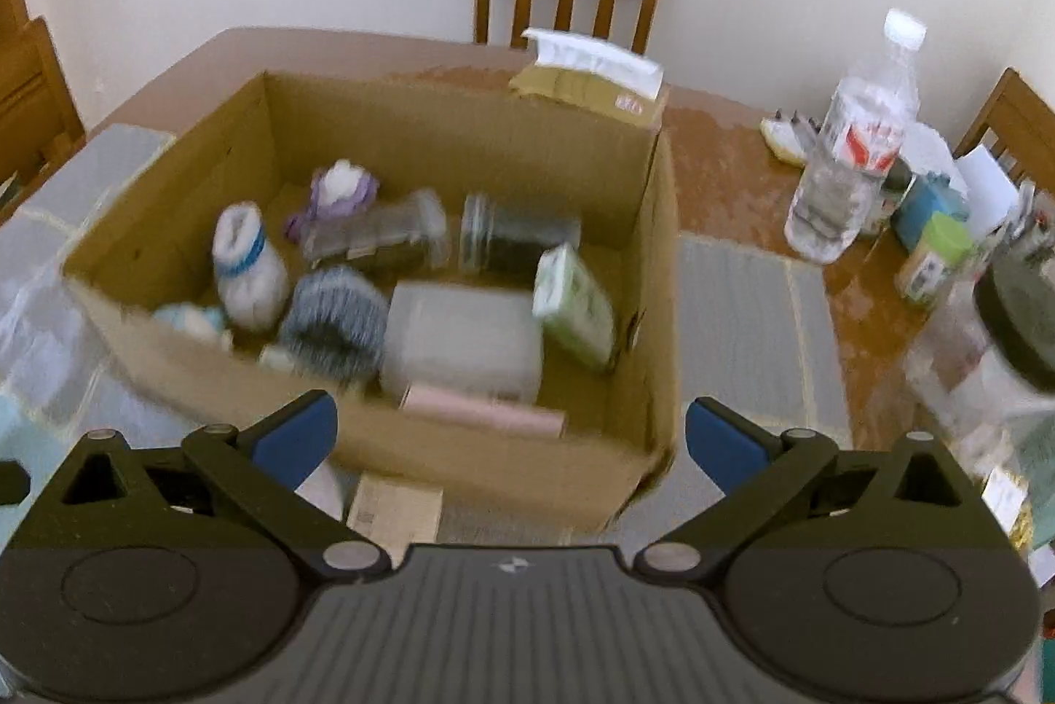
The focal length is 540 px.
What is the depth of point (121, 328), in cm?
20.1
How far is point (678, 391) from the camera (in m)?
0.187
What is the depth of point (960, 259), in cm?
33.9
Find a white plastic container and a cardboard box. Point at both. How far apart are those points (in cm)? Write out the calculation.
White plastic container: at (472, 340), depth ≈ 28.0 cm
Cardboard box: at (452, 140), depth ≈ 35.4 cm
Offset across the image ≈ 12.5 cm
Depth offset = 35.4 - 28.0 = 7.4 cm
Distance = √(offset across the image² + depth offset²) = √(12.5² + 7.4²) = 14.5 cm
